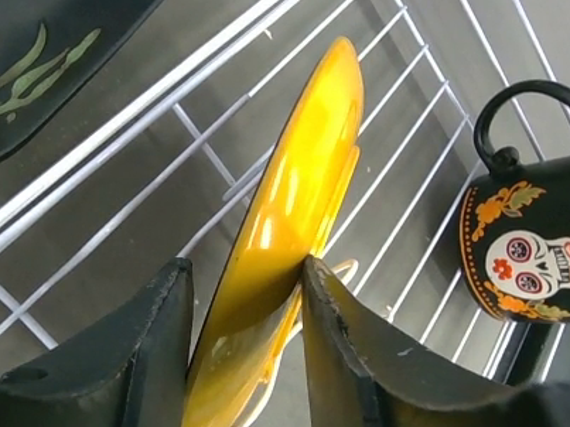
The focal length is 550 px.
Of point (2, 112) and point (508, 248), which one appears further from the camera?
point (508, 248)

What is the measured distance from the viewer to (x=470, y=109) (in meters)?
0.44

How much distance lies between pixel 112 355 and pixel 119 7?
0.635ft

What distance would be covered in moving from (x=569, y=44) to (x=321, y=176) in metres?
0.52

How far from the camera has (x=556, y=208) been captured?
330mm

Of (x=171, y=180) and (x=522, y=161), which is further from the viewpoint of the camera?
(x=522, y=161)

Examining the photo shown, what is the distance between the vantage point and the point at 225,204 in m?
0.28

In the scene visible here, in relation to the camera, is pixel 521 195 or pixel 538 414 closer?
pixel 538 414

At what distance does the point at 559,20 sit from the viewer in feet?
1.80

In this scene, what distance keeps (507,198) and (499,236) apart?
2.5cm

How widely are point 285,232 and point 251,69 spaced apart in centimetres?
18.7

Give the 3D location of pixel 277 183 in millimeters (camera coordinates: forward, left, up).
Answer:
(134, 2, 7)

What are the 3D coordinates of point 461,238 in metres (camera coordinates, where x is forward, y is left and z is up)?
(0.381, -0.118, -0.016)

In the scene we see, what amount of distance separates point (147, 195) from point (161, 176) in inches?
0.49

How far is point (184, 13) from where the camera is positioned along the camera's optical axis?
0.911ft

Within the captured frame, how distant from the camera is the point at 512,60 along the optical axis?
0.49 m

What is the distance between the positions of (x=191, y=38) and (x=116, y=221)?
0.340ft

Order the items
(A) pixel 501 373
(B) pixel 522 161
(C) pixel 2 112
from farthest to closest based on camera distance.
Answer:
(B) pixel 522 161
(A) pixel 501 373
(C) pixel 2 112

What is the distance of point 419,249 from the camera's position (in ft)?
1.25

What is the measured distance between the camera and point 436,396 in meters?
0.07

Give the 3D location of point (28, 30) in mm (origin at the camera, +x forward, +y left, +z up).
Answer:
(215, 104, 75)

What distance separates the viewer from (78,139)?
237 millimetres

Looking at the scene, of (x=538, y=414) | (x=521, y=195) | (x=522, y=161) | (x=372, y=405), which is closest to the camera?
(x=538, y=414)
